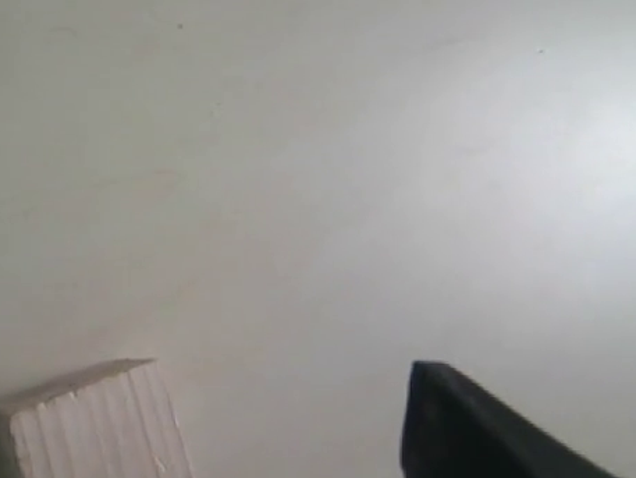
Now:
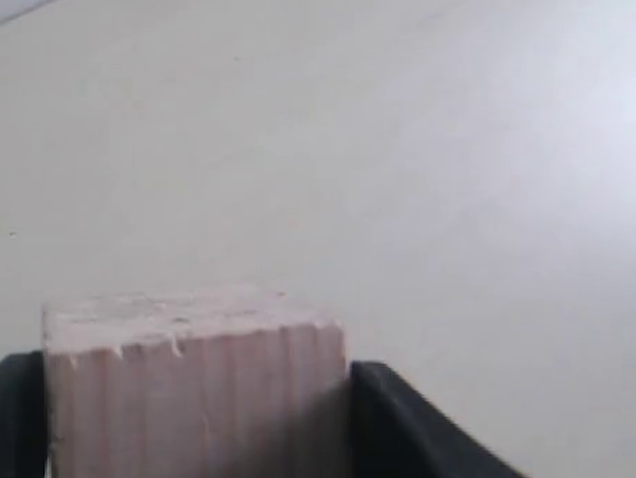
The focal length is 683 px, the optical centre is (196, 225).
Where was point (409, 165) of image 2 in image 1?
[394, 241]
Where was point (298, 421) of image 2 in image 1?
moved
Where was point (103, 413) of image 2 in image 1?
moved
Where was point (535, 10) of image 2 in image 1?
[575, 59]
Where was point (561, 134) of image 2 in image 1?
[579, 234]
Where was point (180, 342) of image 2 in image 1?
moved
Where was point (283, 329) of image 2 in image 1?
moved
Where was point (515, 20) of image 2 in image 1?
[552, 66]
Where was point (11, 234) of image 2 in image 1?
out of view
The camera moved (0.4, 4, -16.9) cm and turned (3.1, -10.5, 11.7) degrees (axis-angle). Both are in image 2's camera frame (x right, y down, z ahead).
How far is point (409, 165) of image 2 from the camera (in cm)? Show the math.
In image 1: (394, 241)
Lens distortion: small
Without the rotation = (394, 241) rotated by (-3.1, 10.5, -11.7) degrees = (541, 223)
Shift in x = 541 - 409 = 132 px
Pixels from centre = 541 - 196 = 345 px
Depth = (focal length × move right - pixels from centre × move ahead) / shift = (683 × 0.4 - 345 × (-16.9)) / 132 = (273.2 - (-5830.5)) / 132 = 6103.7 / 132 = 46.2 cm
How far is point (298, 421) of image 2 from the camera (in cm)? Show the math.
In image 1: it moved, so can't triangulate
Depth by eye ≈ 10.8 cm
